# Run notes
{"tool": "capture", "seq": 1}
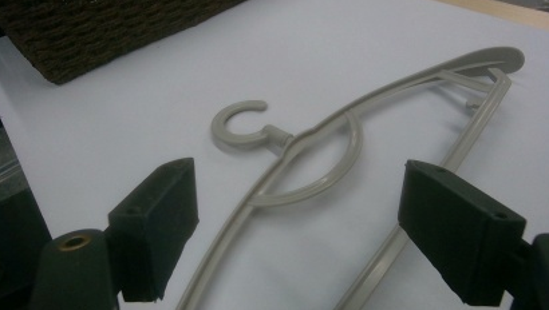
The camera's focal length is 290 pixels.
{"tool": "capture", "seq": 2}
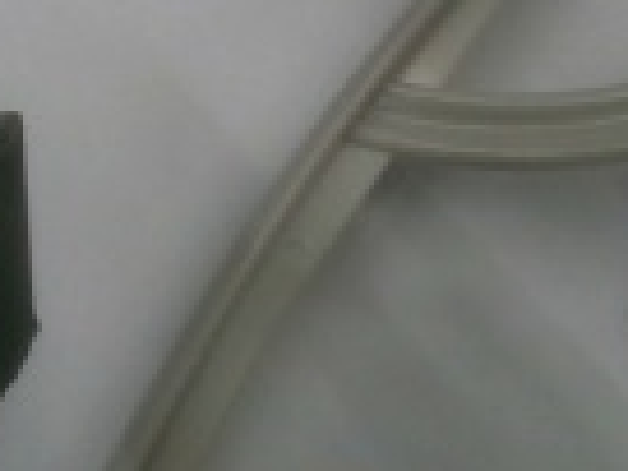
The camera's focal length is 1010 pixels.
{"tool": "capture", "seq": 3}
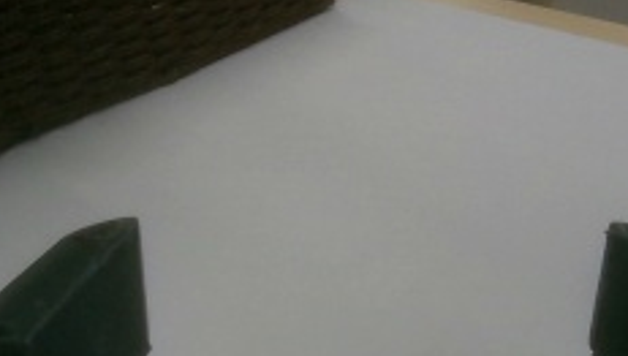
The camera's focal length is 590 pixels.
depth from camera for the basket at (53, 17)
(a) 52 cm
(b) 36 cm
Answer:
b
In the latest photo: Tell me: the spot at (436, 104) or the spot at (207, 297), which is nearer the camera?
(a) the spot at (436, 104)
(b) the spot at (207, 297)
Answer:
b
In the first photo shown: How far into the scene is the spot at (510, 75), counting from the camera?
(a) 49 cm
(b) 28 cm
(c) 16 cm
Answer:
b
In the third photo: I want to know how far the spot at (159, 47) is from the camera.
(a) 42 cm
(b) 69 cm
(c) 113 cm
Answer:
a
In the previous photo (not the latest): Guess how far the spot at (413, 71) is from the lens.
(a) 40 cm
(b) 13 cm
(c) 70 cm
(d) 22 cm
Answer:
b
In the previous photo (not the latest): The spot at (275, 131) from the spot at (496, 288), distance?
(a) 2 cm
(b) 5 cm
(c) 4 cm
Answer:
c
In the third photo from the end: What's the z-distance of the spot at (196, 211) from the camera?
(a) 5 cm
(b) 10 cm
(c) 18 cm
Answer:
b
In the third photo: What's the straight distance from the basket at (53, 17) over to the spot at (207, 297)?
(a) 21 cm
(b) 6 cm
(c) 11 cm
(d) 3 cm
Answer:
a
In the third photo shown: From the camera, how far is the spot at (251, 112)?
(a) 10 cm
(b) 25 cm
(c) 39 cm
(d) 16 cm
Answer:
c
